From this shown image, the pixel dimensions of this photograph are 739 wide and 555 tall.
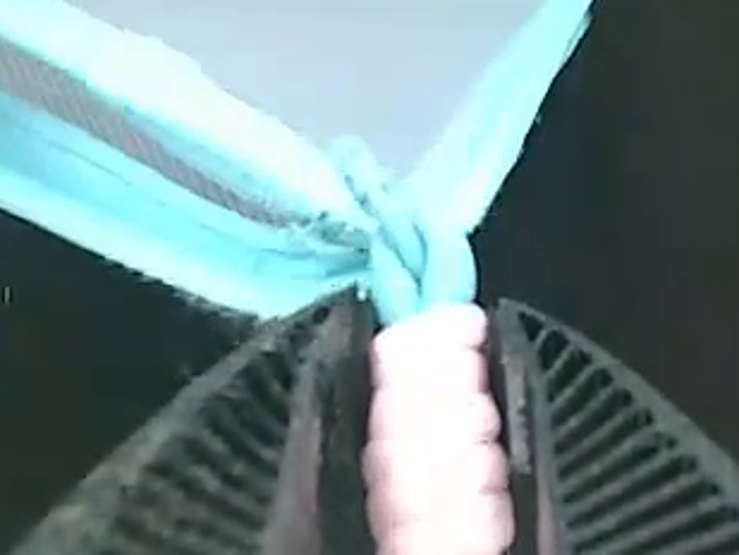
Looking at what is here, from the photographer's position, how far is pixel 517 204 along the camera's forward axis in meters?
0.325

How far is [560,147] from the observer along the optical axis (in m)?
0.329

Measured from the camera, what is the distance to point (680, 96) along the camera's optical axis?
338mm

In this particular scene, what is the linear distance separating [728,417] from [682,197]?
0.069 m

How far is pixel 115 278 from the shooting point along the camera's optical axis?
0.993ft

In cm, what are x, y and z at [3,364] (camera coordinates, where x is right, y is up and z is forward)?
(-9.3, -2.2, 29.7)

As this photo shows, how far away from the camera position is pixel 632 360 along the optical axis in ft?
1.074

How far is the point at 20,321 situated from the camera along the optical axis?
298 mm

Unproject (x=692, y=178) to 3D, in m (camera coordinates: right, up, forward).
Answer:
(0.103, 0.031, 0.336)

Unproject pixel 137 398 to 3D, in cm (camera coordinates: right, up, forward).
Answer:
(-6.1, -3.1, 30.1)

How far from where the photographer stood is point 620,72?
0.335 metres

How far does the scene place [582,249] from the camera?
12.89 inches

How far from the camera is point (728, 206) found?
337 millimetres

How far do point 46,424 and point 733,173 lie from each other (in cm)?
21.5

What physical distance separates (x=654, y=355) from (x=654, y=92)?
0.083 m
